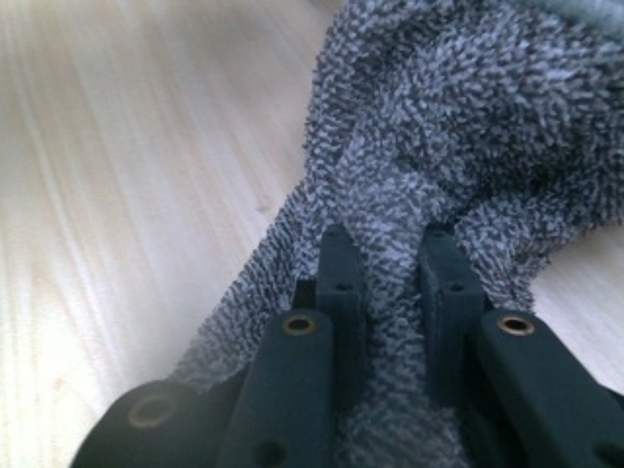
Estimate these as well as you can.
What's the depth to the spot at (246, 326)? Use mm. approximately 96 mm
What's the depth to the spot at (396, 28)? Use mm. approximately 95 mm
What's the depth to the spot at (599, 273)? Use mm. approximately 111 mm
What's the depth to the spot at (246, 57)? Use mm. approximately 172 mm
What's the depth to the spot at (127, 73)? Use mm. approximately 184 mm
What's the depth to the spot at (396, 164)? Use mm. approximately 100 mm
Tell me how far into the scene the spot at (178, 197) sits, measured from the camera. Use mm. approximately 154 mm
